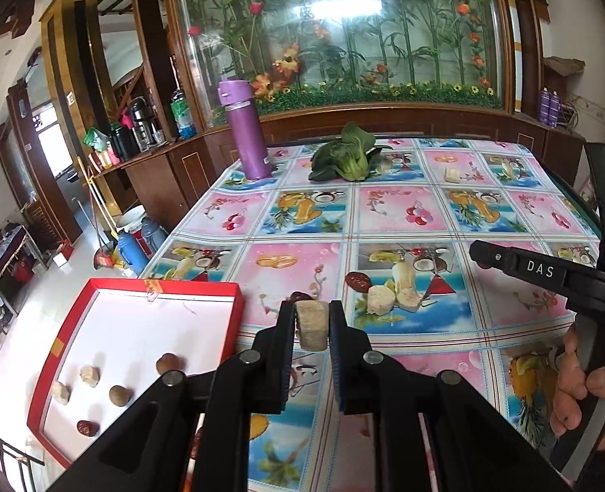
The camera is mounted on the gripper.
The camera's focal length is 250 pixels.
Operator: which one is more distant the chunk near (311, 327) or the point at (241, 290)
A. the point at (241, 290) B. the chunk near (311, 327)
Robot: A
Operator: Which one is more in the foreground, the point at (456, 316) or the point at (423, 264)?
A. the point at (456, 316) B. the point at (423, 264)
Robot: A
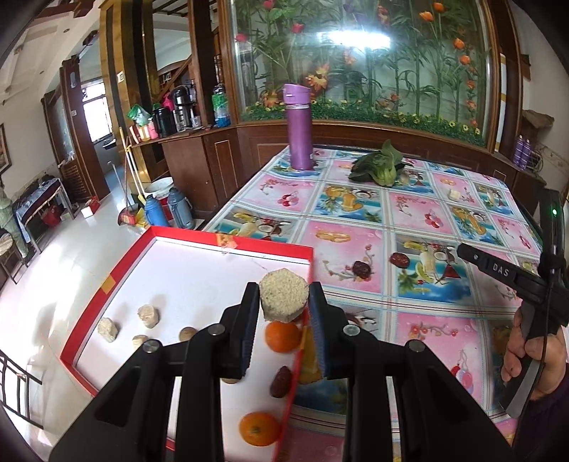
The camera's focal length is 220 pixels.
Operator: which one is more distant the red-rimmed tray near (107, 284) or the point at (390, 208)
A. the point at (390, 208) B. the red-rimmed tray near (107, 284)
Robot: A
Operator: Which one is more in the foreground, the purple flask near (299, 126) or the point at (395, 338)?
A. the point at (395, 338) B. the purple flask near (299, 126)
Robot: A
